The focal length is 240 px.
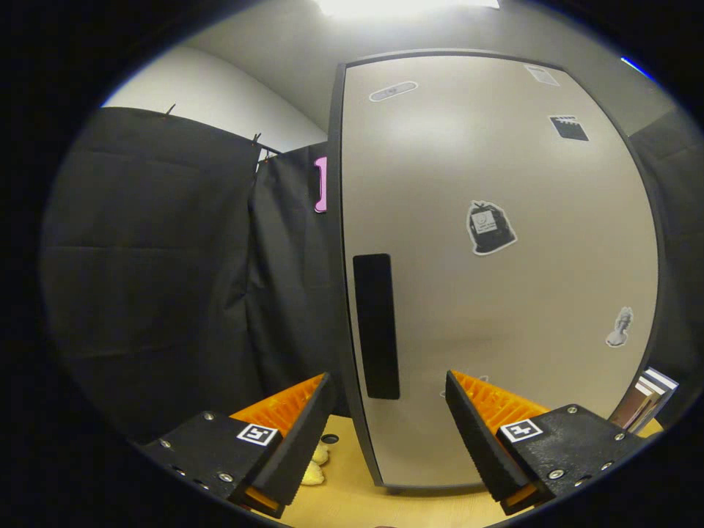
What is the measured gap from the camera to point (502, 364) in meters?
0.155

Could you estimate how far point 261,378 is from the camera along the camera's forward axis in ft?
2.765

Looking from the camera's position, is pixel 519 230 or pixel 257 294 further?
pixel 257 294

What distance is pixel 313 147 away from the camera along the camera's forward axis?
3.816ft

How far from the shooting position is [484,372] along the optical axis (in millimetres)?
160

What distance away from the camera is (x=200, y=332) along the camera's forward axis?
72.2cm

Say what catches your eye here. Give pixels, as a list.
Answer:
- pale wall [210, 91]
- dark rectangle [570, 127]

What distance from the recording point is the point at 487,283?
167 mm

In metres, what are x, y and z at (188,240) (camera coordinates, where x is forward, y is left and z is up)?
(0.773, 0.642, 0.111)

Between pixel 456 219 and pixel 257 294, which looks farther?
pixel 257 294

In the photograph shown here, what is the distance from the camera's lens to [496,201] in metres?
0.168

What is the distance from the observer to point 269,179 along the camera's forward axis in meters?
1.123

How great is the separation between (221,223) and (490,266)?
103.6 centimetres

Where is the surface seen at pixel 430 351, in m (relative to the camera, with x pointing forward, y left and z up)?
(0.179, -0.063, -0.084)

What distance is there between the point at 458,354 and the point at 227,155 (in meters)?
1.295

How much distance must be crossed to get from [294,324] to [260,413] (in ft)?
2.775

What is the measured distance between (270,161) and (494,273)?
1.324m

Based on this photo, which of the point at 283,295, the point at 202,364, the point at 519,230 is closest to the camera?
the point at 519,230
